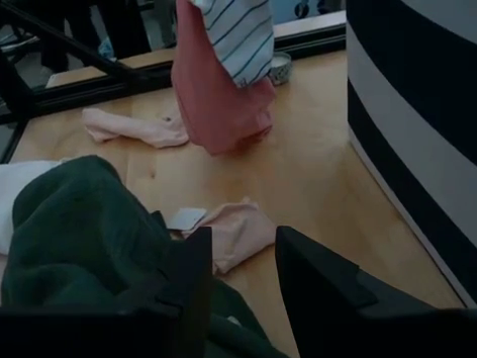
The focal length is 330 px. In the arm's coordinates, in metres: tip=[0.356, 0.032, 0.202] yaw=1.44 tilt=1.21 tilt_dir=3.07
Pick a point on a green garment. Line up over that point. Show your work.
Green garment: pixel (79, 243)
Where the gripper would land: (260, 345)
Gap right in the image: about -0.131 m
Gap up in the image: about 0.088 m
Image right, in the arm's axes = (cos(yaw), sin(yaw)) = (cos(1.44), sin(1.44)) = (0.130, 0.991)
Image up, in the arm's axes = (-sin(yaw), cos(yaw)) = (-0.991, 0.130)
Move = gap right * image right + gap up * image up = -0.131 * (0.130, 0.991) + 0.088 * (-0.991, 0.130) = (-0.104, -0.118) m
Goal = tip + move = (0.356, 0.032) + (-0.104, -0.118) = (0.252, -0.086) m
Distance to move = sqrt((-0.104)^2 + (-0.118)^2) = 0.157 m
Lined up to begin with (within 0.02 m)? 0.157 >= 0.02, so no
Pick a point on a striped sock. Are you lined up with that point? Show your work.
Striped sock: pixel (235, 34)
Where the gripper would land: (260, 345)
Gap right in the image: about 0.010 m (measured parallel to the ground, though from here the point appears left of the landing spot)
Gap up in the image: about 0.274 m
Image right, in the arm's axes = (cos(yaw), sin(yaw)) = (cos(1.44), sin(1.44)) = (0.130, 0.991)
Image up, in the arm's axes = (-sin(yaw), cos(yaw)) = (-0.991, 0.130)
Move = gap right * image right + gap up * image up = 0.010 * (0.130, 0.991) + 0.274 * (-0.991, 0.130) = (-0.270, 0.046) m
Goal = tip + move = (0.356, 0.032) + (-0.270, 0.046) = (0.086, 0.078) m
Distance to move = sqrt((-0.270)^2 + 0.046^2) = 0.274 m
Lined up (within 0.02 m)? 0.274 >= 0.02, so no
